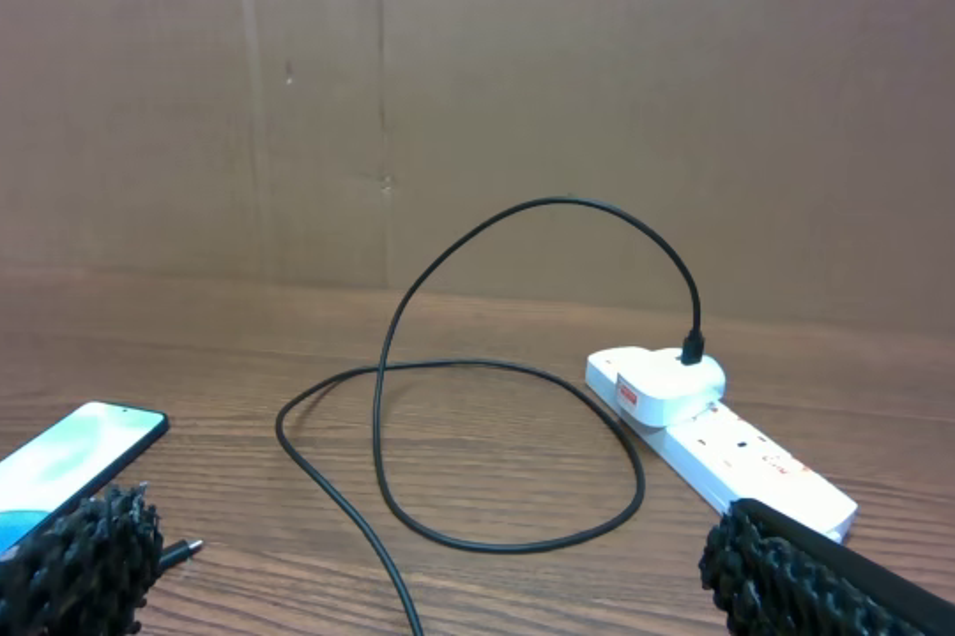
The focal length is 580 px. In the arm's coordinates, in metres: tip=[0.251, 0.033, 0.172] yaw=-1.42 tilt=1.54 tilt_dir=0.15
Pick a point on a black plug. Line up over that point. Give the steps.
Black plug: pixel (697, 350)
Going straight down, the gripper lands: below the picture
Offset right in the picture ≈ 0.170 m
Offset up in the picture ≈ 0.269 m
Picture right, in the arm's axes = (cos(yaw), sin(yaw)) = (cos(-1.42), sin(-1.42)) = (0.150, -0.989)
Picture up, in the arm's axes = (-sin(yaw), cos(yaw)) = (0.989, 0.150)
Move = offset right × picture right + offset up × picture up = 0.170 × (0.150, -0.989) + 0.269 × (0.989, 0.150) = (0.292, -0.128) m
Target = tip + move = (0.251, 0.033) + (0.292, -0.128) = (0.543, -0.095) m
Distance to move = √(0.292² + (-0.128)²) = 0.319 m
Lined up to begin with (within 0.02 m)? 0.319 ≥ 0.02, so no
